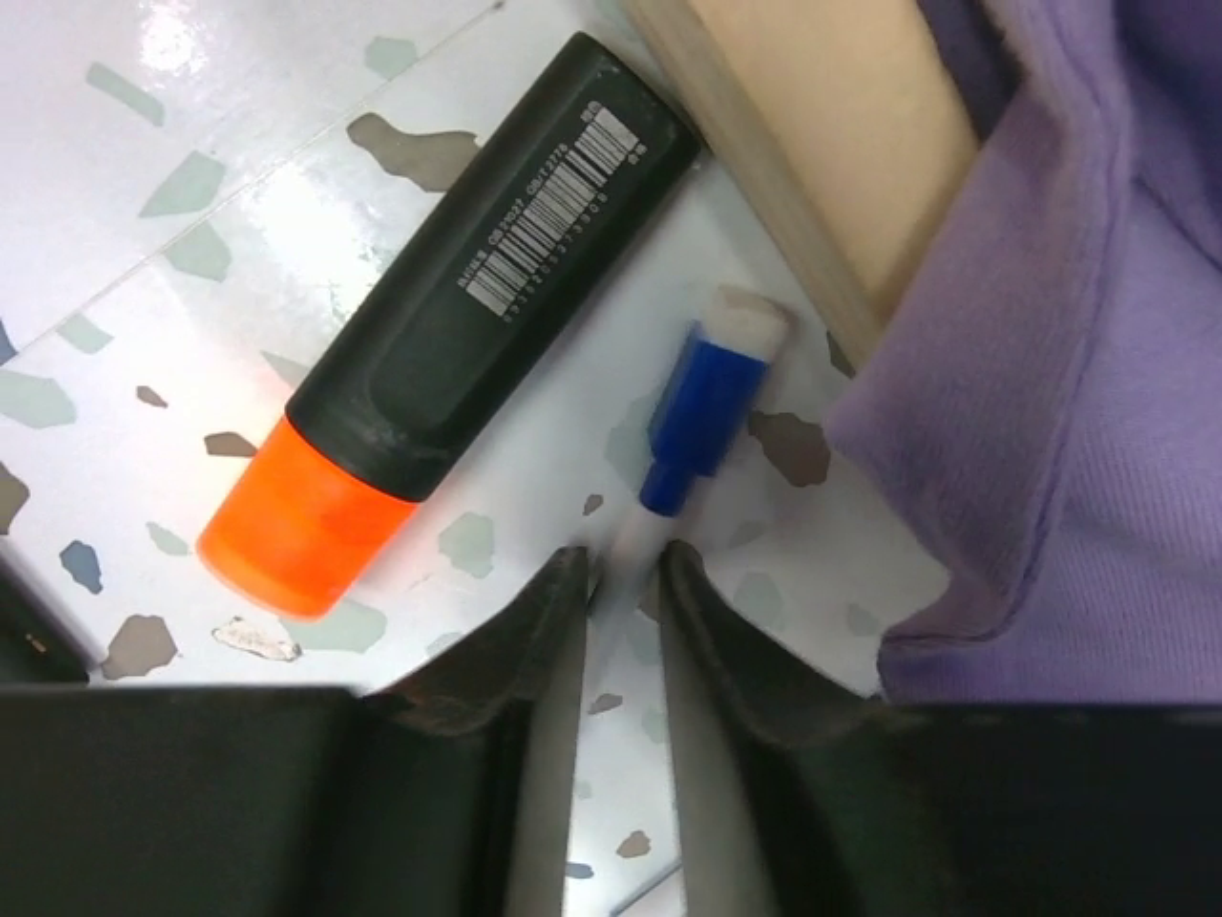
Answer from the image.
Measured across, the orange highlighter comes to 2.5 centimetres.
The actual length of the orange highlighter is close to 10.4 centimetres.
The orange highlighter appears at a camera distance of 10.4 centimetres.
